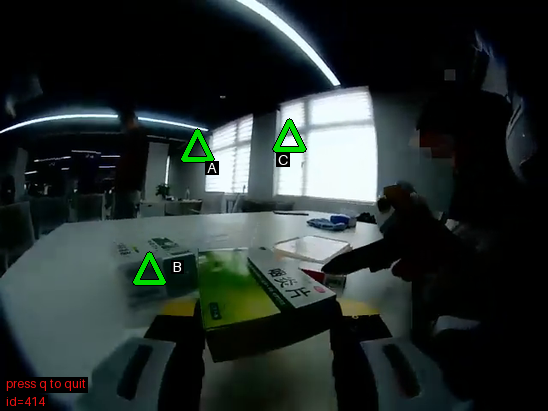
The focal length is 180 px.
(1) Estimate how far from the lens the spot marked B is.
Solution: That's 0.18m.
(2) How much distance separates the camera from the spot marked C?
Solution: Approximately 3.02m.
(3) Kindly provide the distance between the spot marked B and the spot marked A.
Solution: It's about 5.85m.
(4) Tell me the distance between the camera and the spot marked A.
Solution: I'd say 5.08m.
